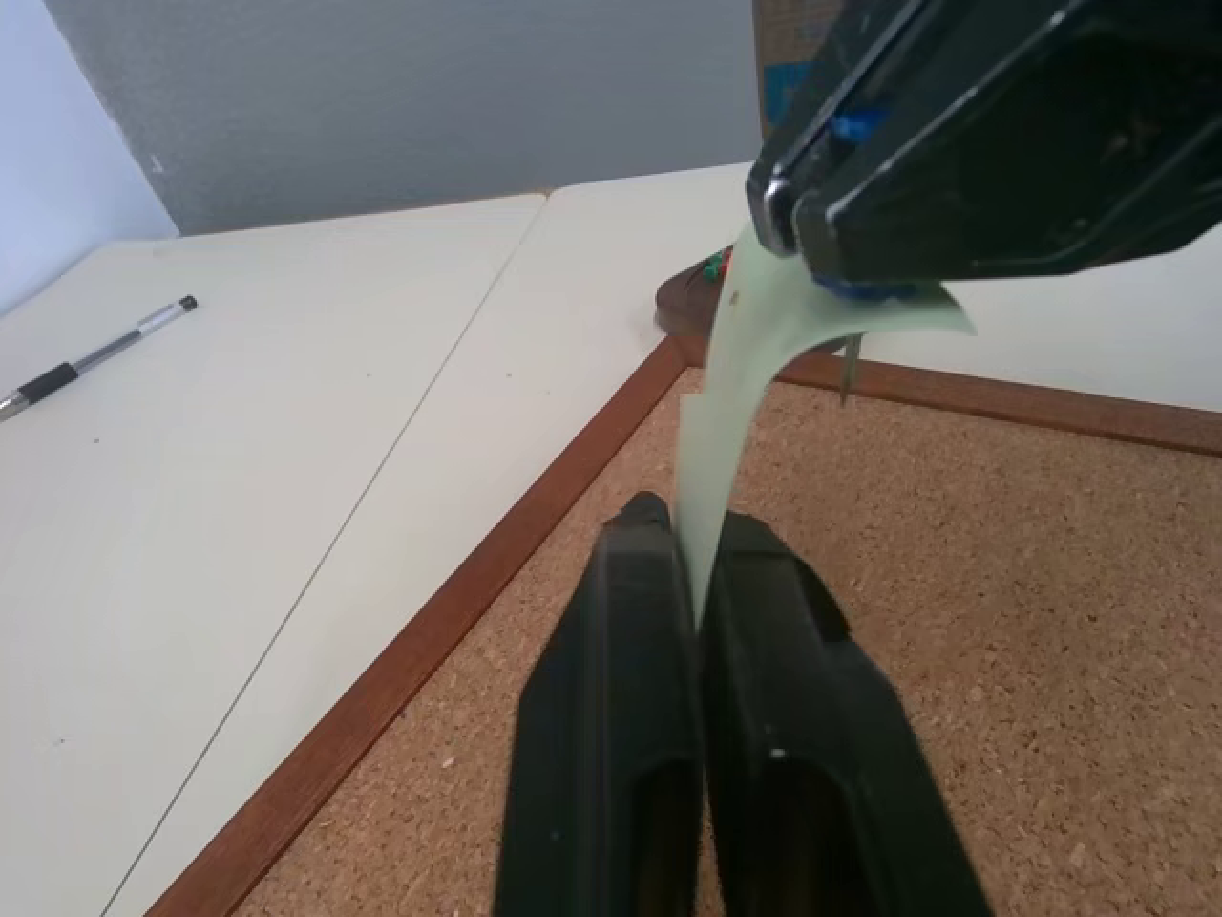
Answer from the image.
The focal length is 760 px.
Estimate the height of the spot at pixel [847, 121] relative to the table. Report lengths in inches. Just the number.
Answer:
6.0
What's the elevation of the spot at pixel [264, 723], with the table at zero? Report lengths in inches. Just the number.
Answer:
0.0
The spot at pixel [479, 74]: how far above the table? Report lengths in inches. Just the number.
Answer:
2.1
